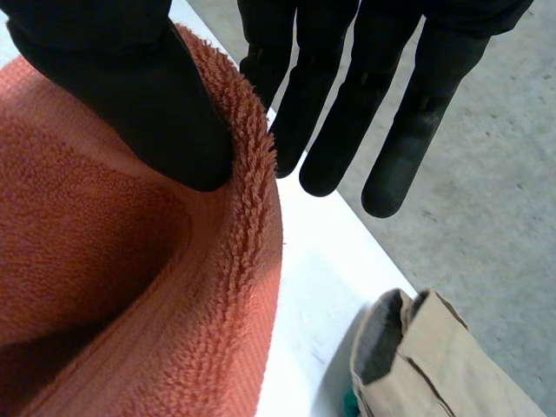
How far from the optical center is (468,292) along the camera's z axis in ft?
2.109

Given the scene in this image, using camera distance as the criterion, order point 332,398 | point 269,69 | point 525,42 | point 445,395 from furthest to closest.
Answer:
point 525,42 > point 332,398 > point 445,395 > point 269,69

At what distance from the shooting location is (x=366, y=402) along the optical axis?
24.5 cm

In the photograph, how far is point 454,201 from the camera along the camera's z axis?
2.028 ft

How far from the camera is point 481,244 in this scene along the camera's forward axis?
615mm

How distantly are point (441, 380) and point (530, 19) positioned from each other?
558 mm

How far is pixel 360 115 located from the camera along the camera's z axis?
12.6 cm

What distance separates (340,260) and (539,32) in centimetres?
46.1

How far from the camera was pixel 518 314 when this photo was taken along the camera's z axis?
0.614 metres

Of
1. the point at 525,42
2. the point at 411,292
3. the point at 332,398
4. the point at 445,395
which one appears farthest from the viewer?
the point at 411,292

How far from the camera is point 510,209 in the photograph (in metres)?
0.585

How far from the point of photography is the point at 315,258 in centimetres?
46.0

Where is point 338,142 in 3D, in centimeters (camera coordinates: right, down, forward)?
(2.4, -2.4, 12.7)

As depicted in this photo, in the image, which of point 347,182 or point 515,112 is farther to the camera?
point 347,182

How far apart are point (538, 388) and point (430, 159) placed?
0.466 m

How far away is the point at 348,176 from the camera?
0.679 m

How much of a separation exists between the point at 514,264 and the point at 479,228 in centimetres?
8.5

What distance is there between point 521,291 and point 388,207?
2.121ft

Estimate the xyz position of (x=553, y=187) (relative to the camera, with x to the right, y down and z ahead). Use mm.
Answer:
(454, -30, 551)

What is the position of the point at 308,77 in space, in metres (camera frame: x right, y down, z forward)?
(0.013, -0.047, 0.126)

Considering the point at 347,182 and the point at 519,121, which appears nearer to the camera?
the point at 519,121

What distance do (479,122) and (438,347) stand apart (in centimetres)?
44.1
